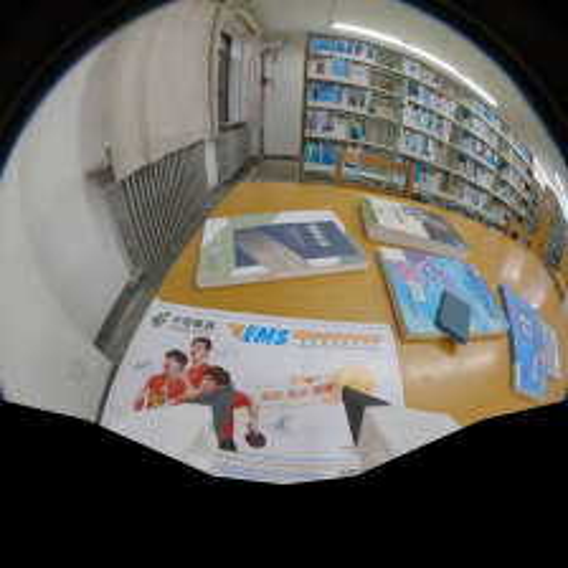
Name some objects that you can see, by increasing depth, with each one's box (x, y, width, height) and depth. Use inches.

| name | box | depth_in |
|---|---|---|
| book | [378, 246, 132, 94] | 11.7 |
| book | [198, 210, 170, 79] | 13.8 |
| book | [360, 195, 109, 66] | 15.8 |
| wooden chair | [335, 150, 81, 50] | 31.2 |
| metal radiator | [106, 142, 102, 129] | 45.2 |
| metal radiator | [216, 127, 35, 53] | 103.1 |

